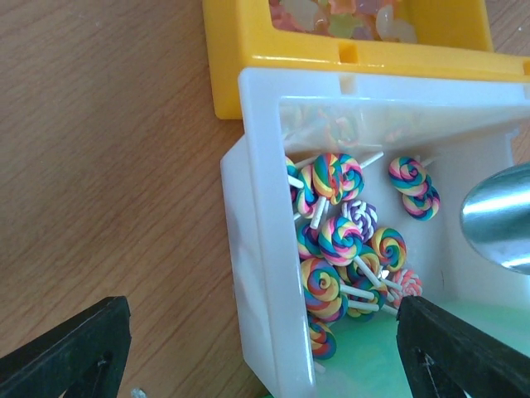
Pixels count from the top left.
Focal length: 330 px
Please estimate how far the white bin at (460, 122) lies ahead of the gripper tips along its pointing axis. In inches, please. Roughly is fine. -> Something like 3 inches.
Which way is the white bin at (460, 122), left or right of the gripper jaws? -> Right, judging by the image.
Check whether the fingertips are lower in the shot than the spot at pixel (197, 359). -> No.
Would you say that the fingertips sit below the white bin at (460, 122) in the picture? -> Yes.
